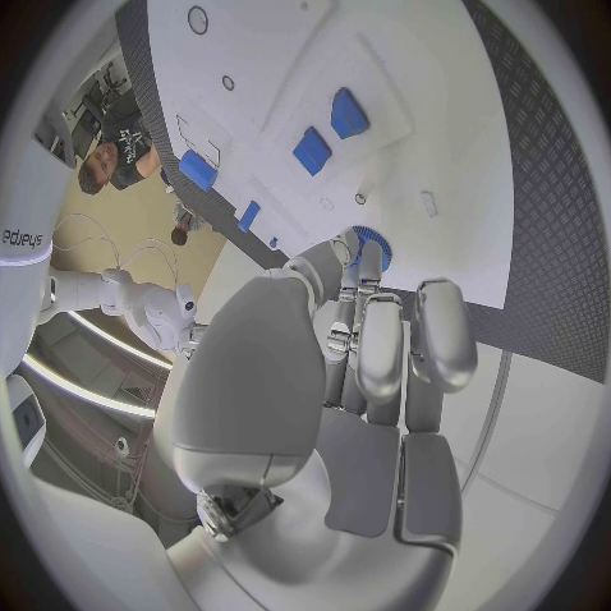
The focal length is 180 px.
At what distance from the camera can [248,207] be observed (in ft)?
0.75

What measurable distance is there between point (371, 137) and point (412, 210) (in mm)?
59

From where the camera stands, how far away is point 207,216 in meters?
0.53

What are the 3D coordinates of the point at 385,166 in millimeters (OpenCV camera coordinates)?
(55, -77, 99)

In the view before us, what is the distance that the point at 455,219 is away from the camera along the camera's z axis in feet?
0.30

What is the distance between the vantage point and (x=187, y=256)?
7.194ft

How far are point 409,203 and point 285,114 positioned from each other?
0.357 feet

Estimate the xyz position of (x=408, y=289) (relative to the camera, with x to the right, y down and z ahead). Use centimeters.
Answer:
(14.2, -1.8, 21.5)

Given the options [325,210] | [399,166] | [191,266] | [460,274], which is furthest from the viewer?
[191,266]

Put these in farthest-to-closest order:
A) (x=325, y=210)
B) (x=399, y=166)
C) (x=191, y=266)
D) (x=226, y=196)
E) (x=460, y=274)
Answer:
(x=191, y=266) > (x=226, y=196) > (x=325, y=210) > (x=460, y=274) > (x=399, y=166)

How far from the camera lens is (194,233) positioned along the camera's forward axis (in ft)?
7.40

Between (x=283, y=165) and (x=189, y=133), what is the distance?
0.12 metres

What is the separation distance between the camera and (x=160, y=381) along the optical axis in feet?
6.90

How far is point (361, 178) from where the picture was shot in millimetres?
120

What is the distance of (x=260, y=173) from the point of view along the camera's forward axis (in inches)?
7.28

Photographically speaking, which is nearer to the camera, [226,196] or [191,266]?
[226,196]

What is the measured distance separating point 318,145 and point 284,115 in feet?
0.12

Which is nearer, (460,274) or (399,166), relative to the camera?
(399,166)

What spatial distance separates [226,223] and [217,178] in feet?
0.80

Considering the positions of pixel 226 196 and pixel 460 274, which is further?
pixel 226 196

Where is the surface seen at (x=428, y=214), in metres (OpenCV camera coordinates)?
(0.094, -0.056, 0.106)

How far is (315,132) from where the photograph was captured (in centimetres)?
9.9
